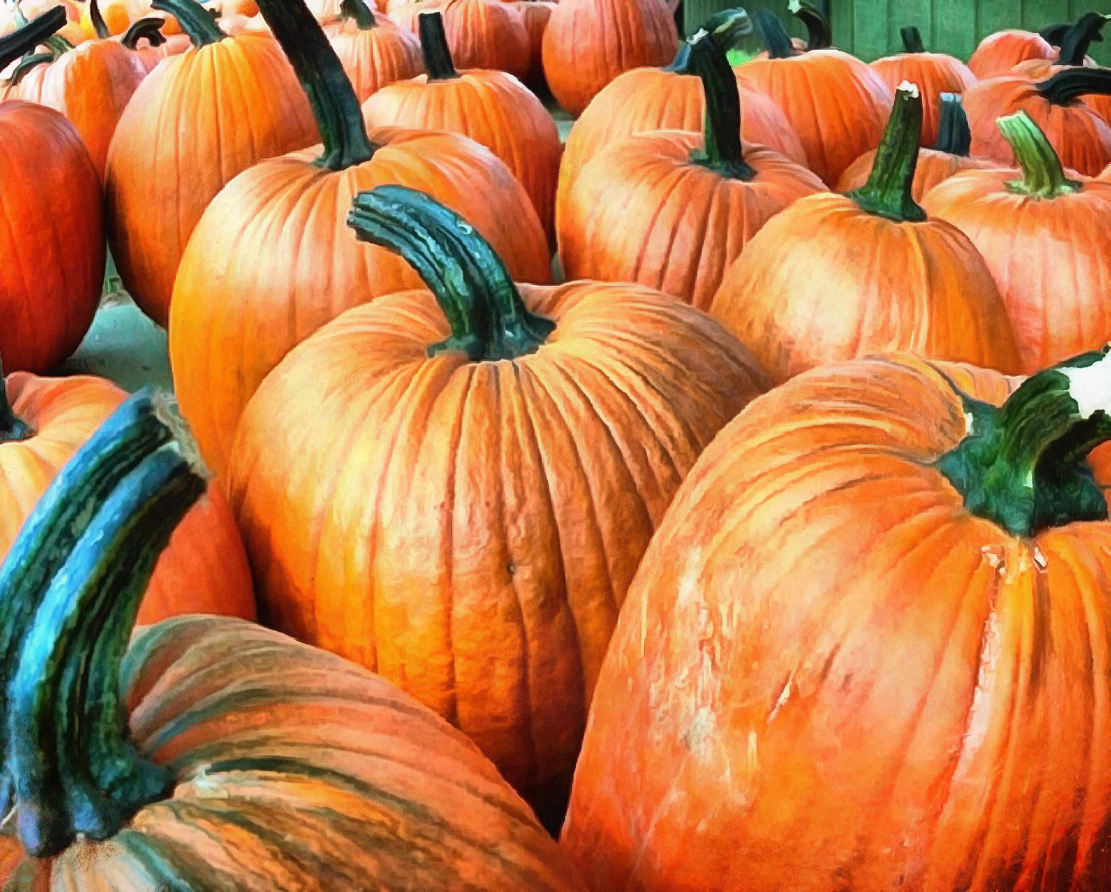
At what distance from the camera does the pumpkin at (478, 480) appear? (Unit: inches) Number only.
41.9
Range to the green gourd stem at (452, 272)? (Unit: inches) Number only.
44.0
